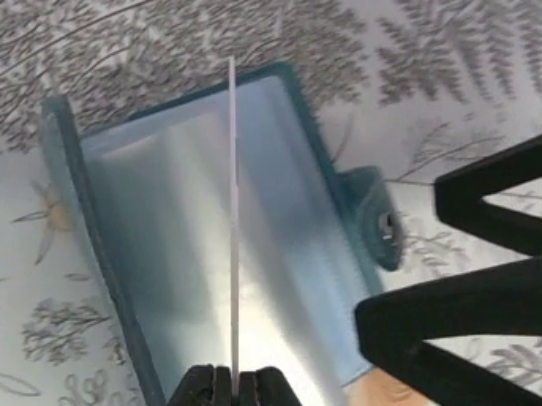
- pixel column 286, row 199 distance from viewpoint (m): 0.205
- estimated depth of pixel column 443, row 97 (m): 0.261
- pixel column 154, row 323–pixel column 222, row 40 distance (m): 0.095
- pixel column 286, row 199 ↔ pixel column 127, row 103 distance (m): 0.056
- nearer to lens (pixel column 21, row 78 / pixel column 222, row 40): pixel column 21, row 78
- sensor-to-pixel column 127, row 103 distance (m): 0.203
